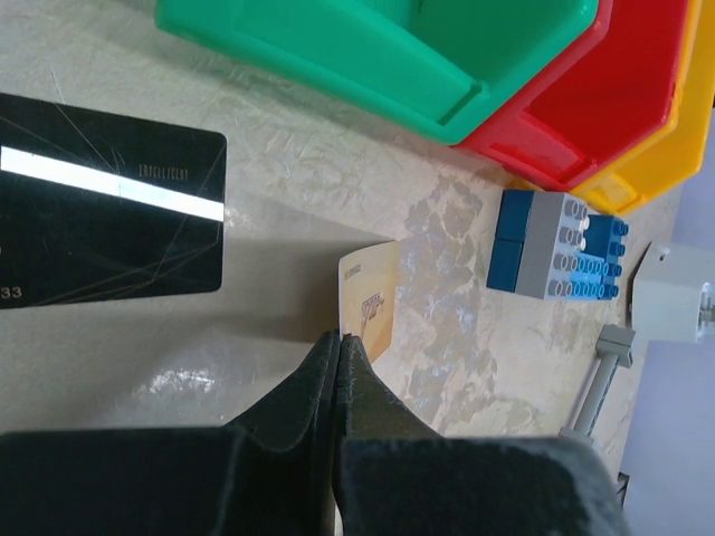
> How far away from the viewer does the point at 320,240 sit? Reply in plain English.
7.1 inches or so.
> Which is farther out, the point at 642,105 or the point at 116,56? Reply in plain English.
That's the point at 642,105.
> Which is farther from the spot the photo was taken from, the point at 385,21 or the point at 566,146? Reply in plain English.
It's the point at 566,146.
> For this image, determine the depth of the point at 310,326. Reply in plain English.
About 7.2 inches from the camera.
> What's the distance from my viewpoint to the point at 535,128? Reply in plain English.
It's 7.9 inches away.
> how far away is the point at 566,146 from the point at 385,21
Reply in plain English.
5.6 inches
